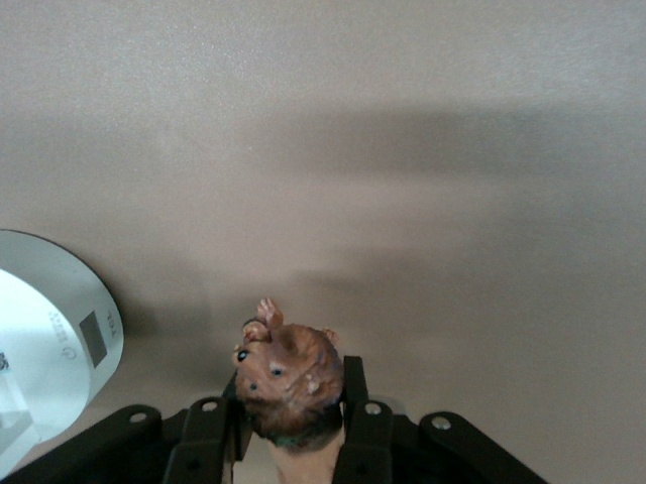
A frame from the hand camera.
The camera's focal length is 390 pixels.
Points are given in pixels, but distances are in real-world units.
[INFO] pixel x=251, y=128 → pixel x=583, y=262 length: 19 cm
[INFO] distance from camera to pixel x=206, y=215: 21 cm
[INFO] pixel x=251, y=128 depth: 19 cm
[INFO] pixel x=103, y=342 z-depth: 21 cm
[INFO] distance camera to pixel x=296, y=189: 20 cm
[INFO] pixel x=583, y=262 z distance from camera: 22 cm
[INFO] camera proximity pixel x=221, y=114 vs pixel x=236, y=381: pixel x=236, y=381
